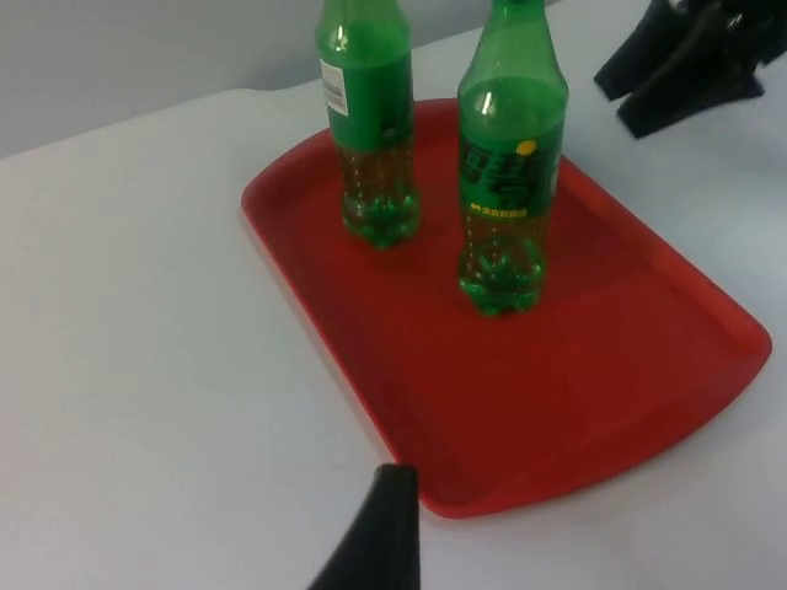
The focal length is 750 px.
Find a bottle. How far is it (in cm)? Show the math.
Pixel: (512, 89)
Edges: (460, 157), (558, 157)
Span in the image = 558 - 460 = 98 px
True span ≈ 5.7 cm
Depth = focal length · true span / span in the image = 750 · 5.7 / 98 = 43.6 cm
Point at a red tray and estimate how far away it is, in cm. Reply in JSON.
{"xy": [514, 411], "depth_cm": 48.0}
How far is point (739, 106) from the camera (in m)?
0.696
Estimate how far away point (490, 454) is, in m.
0.460
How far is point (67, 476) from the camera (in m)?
0.467
